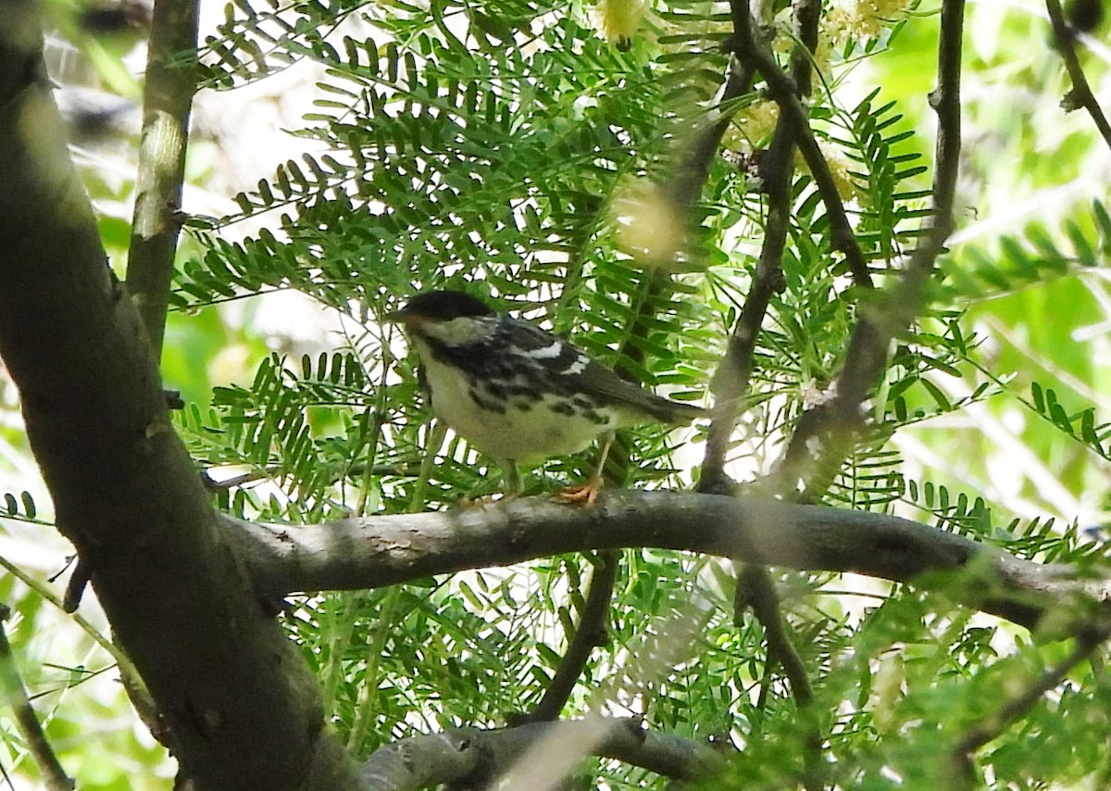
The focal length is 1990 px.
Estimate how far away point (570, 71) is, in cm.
64.5
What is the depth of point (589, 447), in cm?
75.7
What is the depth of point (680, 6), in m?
0.595
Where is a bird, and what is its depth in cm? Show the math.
Pixel: (522, 385)
Edge pixels: (384, 319), (689, 423)
Apparent span = sqrt((689 - 384)**2 + (423 - 319)**2) = 322 px
Physical span ~ 12.2 cm
Depth = focal length * physical span / apparent span = 1990 * 12.2 / 322 = 75.4 cm
